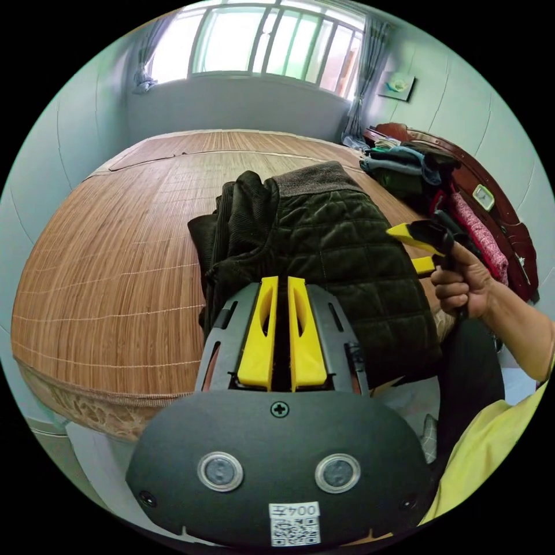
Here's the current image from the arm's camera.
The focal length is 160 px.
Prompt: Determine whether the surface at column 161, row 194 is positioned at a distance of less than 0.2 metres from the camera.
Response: No.

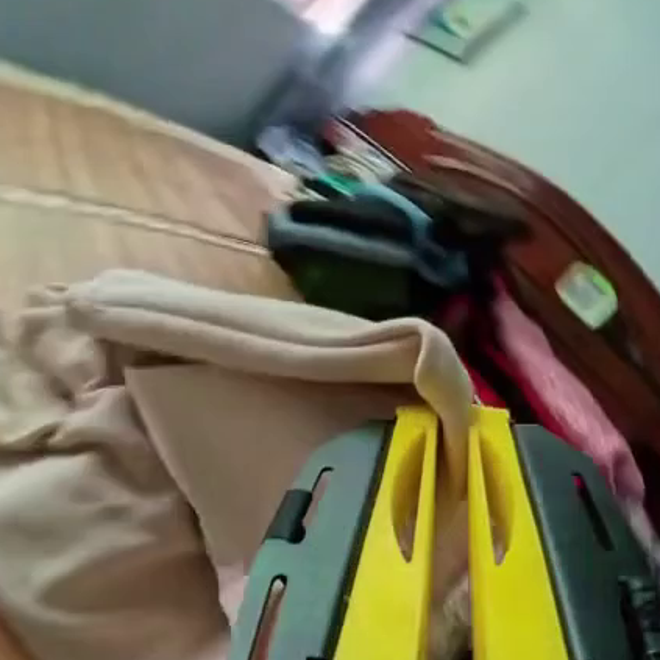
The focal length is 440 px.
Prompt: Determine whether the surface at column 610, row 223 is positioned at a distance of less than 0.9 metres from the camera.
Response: No.

